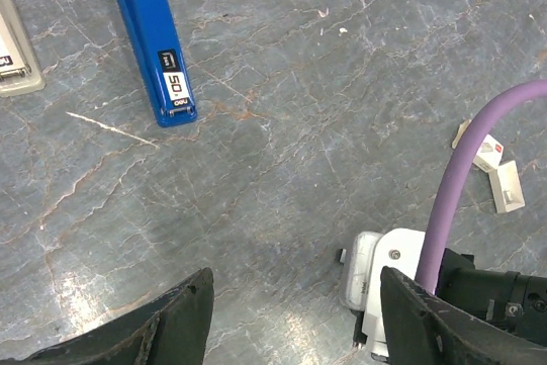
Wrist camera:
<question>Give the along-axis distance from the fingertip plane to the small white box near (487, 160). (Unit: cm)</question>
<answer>24.1 centimeters</answer>
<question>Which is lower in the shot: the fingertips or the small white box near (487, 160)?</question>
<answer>The fingertips</answer>
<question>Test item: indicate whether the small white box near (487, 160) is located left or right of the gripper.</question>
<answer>Right</answer>
